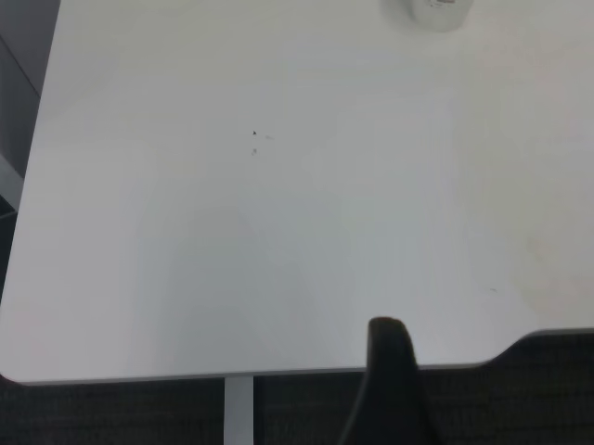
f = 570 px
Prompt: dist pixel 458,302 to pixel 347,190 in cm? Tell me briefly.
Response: Straight line: 14.1 centimetres.

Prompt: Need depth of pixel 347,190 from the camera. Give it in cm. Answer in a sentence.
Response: I'd estimate 52.6 centimetres.

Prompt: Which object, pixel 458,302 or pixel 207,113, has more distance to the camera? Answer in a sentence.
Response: Pixel 207,113, it's more distant.

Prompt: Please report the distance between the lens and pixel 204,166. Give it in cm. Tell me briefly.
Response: 54.0 centimetres.

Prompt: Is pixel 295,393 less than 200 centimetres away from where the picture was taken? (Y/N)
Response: Y.

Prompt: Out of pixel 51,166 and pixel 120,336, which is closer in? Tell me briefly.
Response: Should be pixel 120,336.

